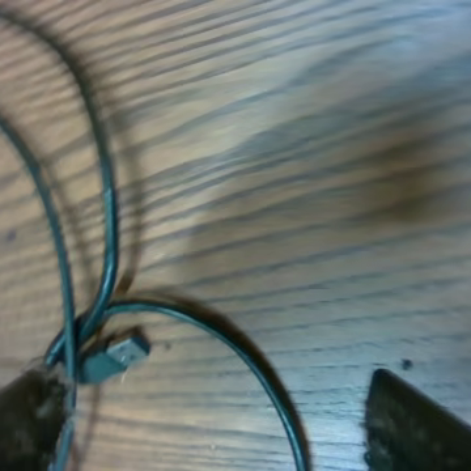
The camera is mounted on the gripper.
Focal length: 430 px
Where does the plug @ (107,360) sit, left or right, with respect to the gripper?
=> Left.
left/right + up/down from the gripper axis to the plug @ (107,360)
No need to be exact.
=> 48 mm to the left and 51 mm down.
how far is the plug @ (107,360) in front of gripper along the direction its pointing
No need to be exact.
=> About 68 mm.
